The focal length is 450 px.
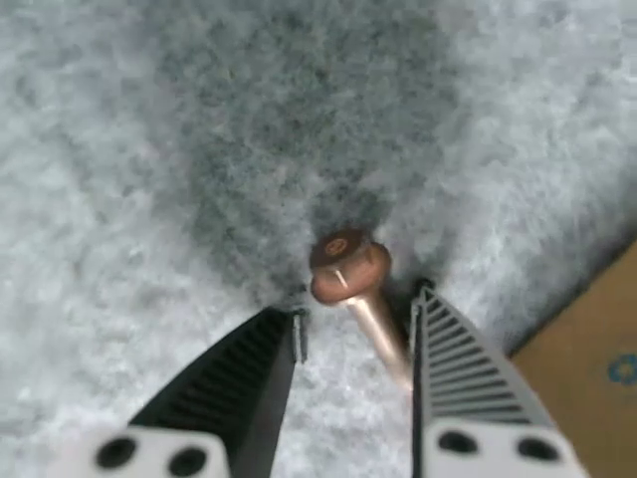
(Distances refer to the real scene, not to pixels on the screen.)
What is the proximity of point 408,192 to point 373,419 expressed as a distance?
0.064 m

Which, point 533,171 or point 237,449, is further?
point 533,171

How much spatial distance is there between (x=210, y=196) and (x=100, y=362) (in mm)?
50

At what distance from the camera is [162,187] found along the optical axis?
3.77 inches

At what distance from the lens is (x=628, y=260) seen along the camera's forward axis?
0.114m

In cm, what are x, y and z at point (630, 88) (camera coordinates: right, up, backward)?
(7.1, 3.4, -10.2)

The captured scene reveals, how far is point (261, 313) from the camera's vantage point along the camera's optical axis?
0.357 feet

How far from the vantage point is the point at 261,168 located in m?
0.097

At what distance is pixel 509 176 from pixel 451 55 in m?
0.031

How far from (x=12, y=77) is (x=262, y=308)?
69 mm

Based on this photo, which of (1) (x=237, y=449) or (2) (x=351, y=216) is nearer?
(1) (x=237, y=449)

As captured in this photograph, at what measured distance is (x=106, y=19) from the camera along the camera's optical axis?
0.276 feet

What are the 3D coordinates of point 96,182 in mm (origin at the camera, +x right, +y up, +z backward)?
(-46, 12, -94)

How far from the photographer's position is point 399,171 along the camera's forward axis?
10.1cm

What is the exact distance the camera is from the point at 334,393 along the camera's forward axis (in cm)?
11.9

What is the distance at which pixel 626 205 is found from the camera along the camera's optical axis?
0.364 feet

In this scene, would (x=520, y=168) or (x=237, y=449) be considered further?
(x=520, y=168)
